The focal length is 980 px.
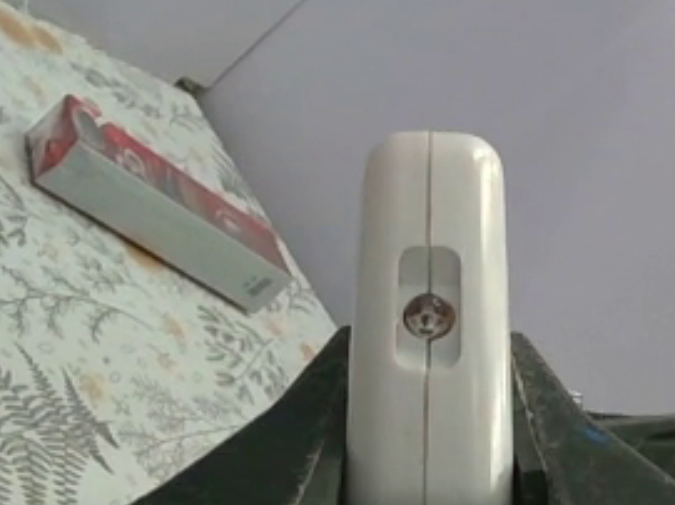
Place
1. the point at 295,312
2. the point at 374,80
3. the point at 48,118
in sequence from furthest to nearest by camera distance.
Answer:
the point at 374,80, the point at 295,312, the point at 48,118

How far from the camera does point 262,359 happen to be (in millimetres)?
692

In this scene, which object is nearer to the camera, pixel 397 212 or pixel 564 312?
pixel 397 212

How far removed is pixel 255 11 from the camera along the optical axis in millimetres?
956

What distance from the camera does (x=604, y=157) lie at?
2.710 ft

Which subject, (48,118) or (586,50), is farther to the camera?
(586,50)

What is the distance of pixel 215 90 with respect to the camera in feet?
3.326

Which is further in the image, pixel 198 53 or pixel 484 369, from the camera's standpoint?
pixel 198 53

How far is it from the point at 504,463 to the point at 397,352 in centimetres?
1.5

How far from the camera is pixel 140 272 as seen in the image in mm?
635

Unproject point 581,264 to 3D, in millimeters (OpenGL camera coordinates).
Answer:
(209, -11, -820)

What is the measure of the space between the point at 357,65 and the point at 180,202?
1.181ft

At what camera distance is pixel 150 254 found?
0.661 meters

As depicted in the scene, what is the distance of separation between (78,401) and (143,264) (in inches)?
6.51

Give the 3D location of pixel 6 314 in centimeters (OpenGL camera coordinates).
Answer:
(-15.9, -3.0, -49.3)

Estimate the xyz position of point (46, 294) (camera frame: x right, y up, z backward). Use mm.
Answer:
(-151, -22, -531)

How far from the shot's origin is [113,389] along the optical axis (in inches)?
20.56

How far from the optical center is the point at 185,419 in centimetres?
56.0

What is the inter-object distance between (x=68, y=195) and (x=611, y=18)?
19.57 inches

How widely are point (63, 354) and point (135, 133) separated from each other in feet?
1.019

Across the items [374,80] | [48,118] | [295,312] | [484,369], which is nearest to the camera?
[484,369]

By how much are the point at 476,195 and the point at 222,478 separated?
0.127ft

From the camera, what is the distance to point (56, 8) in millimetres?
818
